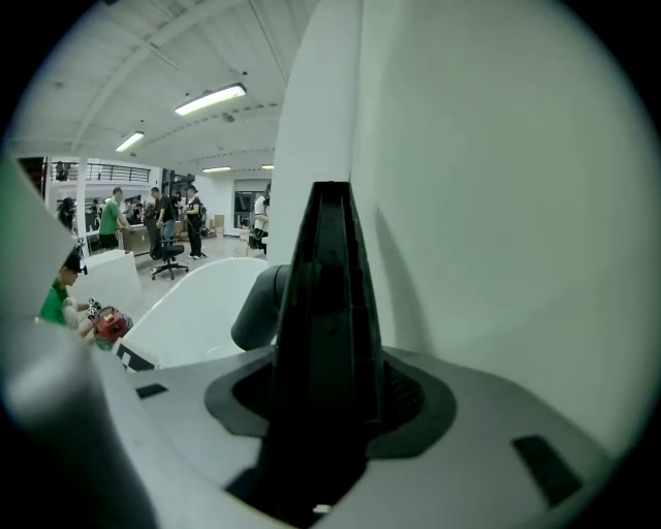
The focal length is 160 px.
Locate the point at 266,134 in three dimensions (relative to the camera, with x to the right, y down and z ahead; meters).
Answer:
(-1.555, -3.131, 2.925)

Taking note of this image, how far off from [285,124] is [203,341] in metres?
1.247

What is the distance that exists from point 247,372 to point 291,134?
0.493 m

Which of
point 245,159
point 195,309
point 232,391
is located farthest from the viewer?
point 245,159

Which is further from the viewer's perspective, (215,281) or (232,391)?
(215,281)

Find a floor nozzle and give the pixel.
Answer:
[325, 310]

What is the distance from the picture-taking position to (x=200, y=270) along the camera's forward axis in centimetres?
89.0

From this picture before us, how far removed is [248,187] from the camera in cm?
557.7

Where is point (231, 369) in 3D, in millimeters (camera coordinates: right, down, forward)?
(-49, 50, 60)

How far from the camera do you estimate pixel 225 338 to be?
0.917 m

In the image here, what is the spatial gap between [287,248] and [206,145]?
5.439m

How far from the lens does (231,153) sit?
3824mm

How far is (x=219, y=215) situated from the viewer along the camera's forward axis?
5.759m

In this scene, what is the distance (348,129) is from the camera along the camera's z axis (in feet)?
1.079

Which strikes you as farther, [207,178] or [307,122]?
[207,178]

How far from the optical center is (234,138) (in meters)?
2.965

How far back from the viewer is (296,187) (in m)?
0.376

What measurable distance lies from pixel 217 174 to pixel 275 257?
769.4 cm
